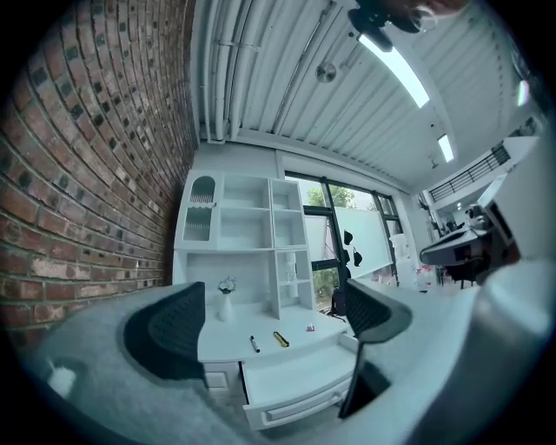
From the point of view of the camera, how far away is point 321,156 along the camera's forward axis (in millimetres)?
1951

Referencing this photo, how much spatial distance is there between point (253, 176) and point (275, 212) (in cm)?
38.2

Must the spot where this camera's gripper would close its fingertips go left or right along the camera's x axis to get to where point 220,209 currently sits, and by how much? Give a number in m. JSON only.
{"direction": "left", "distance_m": 0.422}

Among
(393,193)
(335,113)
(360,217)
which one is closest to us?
(335,113)

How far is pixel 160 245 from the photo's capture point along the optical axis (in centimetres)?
71.9

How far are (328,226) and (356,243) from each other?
0.658 meters

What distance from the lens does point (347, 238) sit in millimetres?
2050

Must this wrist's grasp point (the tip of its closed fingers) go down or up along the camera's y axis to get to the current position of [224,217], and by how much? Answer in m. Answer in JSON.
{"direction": "up", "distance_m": 0.065}

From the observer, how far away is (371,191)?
286.2cm

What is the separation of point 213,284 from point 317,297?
4.826ft

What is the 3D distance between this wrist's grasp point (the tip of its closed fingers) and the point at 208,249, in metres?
0.835

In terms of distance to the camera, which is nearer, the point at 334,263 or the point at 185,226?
the point at 185,226

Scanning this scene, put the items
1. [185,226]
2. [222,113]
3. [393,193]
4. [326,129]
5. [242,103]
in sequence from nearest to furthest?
1. [185,226]
2. [222,113]
3. [242,103]
4. [326,129]
5. [393,193]

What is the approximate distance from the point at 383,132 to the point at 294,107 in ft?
5.185

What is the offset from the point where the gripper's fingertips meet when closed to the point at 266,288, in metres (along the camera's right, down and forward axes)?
(-0.108, 0.590, 1.004)

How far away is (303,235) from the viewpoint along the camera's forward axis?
1077 millimetres

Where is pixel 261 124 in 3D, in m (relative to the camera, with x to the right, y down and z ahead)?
(-0.221, -1.298, 1.566)

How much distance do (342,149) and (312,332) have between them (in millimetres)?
2564

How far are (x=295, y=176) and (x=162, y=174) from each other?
6.227 feet

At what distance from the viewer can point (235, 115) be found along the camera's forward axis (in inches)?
41.40

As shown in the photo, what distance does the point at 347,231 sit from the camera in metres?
2.085

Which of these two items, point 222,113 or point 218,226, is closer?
point 218,226

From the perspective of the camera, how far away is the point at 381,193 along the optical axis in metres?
3.012

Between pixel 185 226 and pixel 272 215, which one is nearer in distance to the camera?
pixel 185 226

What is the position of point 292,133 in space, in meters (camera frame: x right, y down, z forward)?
(0.225, -1.274, 1.738)

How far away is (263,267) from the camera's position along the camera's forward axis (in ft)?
3.836

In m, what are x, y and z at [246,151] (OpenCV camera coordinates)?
(-0.415, -0.908, 1.625)
